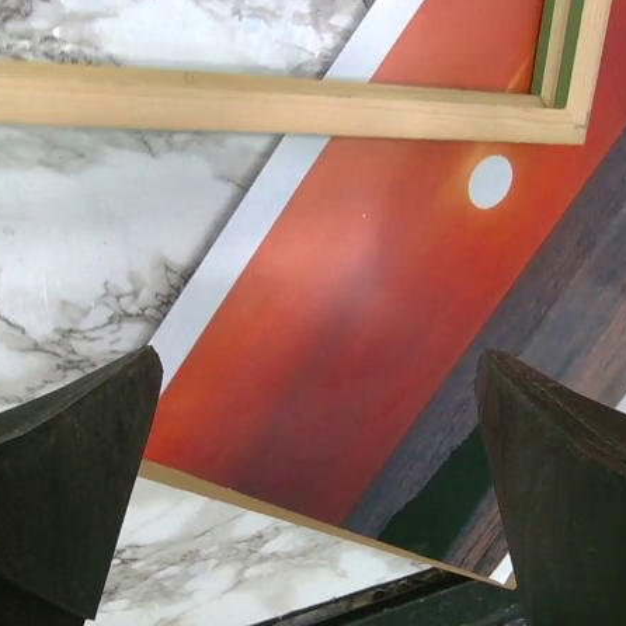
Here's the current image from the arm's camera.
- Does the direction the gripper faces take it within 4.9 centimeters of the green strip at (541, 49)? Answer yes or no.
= No
